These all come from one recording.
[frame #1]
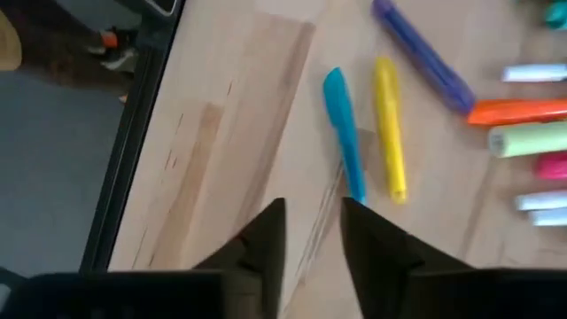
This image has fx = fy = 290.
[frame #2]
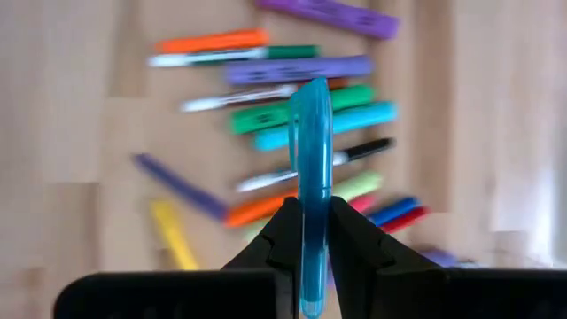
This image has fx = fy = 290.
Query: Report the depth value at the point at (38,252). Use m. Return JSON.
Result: {"answer_m": 0.235}
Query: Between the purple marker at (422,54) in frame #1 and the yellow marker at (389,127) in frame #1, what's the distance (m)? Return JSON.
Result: {"answer_m": 0.048}
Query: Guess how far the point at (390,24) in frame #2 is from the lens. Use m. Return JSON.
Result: {"answer_m": 0.241}
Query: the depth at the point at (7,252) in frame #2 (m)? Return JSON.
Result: {"answer_m": 0.233}
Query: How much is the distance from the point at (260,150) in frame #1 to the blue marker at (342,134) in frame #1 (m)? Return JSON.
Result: {"answer_m": 0.056}
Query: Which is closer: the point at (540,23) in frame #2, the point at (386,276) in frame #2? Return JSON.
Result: {"answer": "point at (386,276) in frame #2"}
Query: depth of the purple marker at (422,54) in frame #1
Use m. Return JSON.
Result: {"answer_m": 0.173}
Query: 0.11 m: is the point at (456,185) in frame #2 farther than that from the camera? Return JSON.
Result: {"answer": true}
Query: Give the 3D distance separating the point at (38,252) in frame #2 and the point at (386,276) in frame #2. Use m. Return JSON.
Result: {"answer_m": 0.293}
